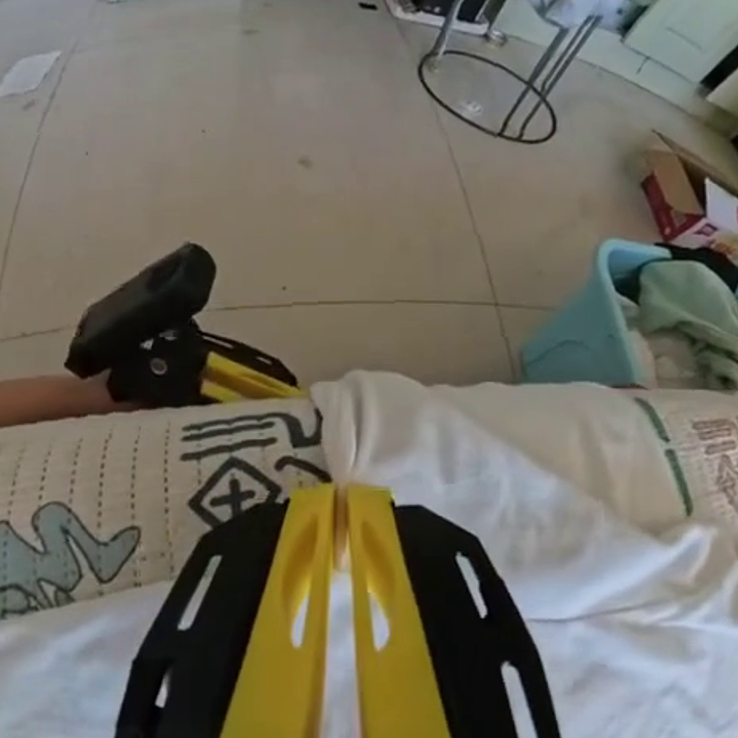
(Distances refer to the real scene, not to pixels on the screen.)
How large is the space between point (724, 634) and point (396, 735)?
0.27 meters

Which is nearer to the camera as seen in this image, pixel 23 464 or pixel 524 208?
pixel 23 464

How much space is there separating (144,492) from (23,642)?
0.08m

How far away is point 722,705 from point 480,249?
87.7 centimetres

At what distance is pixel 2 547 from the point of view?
137 millimetres

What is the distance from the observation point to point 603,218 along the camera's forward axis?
1098mm

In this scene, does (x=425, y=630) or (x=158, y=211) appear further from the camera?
(x=158, y=211)

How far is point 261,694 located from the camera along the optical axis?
0.180 feet

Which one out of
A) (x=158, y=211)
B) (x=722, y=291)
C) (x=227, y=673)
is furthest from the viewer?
(x=158, y=211)

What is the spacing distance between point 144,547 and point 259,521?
0.298ft

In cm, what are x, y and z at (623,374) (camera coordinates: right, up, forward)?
(33.6, 0.9, 55.4)

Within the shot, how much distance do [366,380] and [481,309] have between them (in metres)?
0.70

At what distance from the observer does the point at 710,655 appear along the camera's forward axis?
0.605ft

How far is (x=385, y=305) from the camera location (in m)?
0.82

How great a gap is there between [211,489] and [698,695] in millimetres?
299

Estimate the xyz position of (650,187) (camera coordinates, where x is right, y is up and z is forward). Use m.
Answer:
(0.793, 0.567, 1.144)

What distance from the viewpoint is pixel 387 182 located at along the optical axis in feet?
3.12

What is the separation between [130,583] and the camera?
142 mm

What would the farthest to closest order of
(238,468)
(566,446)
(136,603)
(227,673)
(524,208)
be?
(524,208) → (566,446) → (238,468) → (136,603) → (227,673)

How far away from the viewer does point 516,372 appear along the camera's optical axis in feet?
2.75

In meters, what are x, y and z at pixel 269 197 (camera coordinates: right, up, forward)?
(-0.189, 0.346, 0.872)

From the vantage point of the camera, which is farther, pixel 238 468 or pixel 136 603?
pixel 238 468

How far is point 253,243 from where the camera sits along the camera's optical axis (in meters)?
0.82
